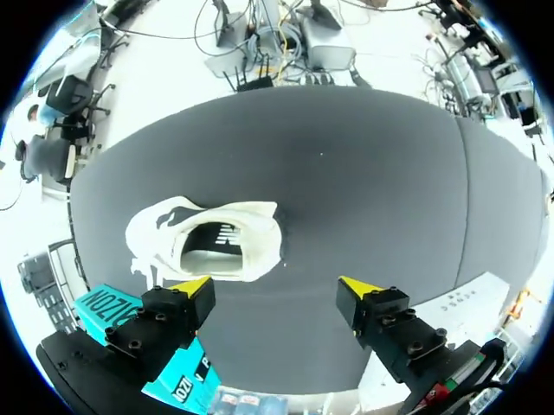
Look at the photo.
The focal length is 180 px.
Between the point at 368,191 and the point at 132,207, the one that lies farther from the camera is the point at 132,207.
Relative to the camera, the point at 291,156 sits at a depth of 24.5 cm.
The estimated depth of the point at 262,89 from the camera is 23.7 cm.
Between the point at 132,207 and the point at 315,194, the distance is 36.2 cm.
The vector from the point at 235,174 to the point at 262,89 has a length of 14.2 cm.
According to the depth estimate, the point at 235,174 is 25.8 cm from the camera.
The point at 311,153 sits 24.2 cm from the camera.
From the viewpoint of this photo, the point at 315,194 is 24.8 cm away.
